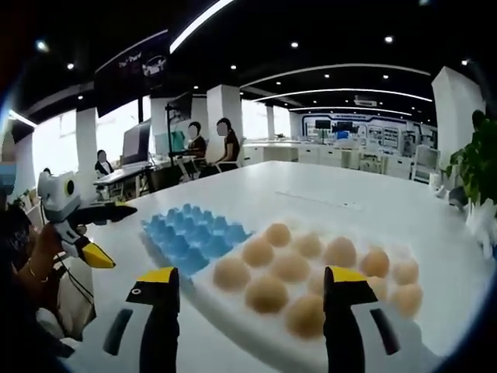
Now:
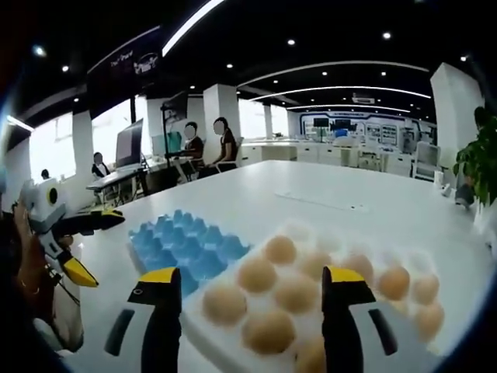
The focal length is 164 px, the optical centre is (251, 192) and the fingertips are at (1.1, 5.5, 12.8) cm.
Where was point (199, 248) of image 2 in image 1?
[208, 234]
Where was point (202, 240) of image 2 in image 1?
[211, 227]
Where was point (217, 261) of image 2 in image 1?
[224, 244]
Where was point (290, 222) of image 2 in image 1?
[288, 215]
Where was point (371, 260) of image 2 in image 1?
[356, 246]
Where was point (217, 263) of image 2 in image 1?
[224, 245]
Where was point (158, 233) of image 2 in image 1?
[170, 222]
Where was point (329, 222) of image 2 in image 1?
[324, 217]
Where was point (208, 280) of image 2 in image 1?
[217, 258]
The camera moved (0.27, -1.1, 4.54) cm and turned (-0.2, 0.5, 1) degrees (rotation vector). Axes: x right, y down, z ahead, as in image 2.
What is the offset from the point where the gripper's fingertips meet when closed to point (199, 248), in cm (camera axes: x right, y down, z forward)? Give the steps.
In image 1: (208, 234)
Lens distortion: too large to triangulate
Depth ≈ 23.5 cm
Right of the camera ≈ -8.0 cm
Down from the camera ≈ 8.5 cm
From the fingertips = (right, down, depth) - fingertips = (-8.0, 8.5, 23.5) - (1.1, 5.5, 12.8) = (-9.1, 3.0, 10.7) cm
Between the fingers? no
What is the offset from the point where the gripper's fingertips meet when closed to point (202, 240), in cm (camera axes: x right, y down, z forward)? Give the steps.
In image 1: (211, 227)
Lens distortion: too large to triangulate
Depth ≈ 25.4 cm
Right of the camera ≈ -8.0 cm
Down from the camera ≈ 7.8 cm
From the fingertips = (right, down, depth) - fingertips = (-8.0, 7.8, 25.4) - (1.1, 5.5, 12.8) = (-9.1, 2.3, 12.6) cm
Between the fingers? no
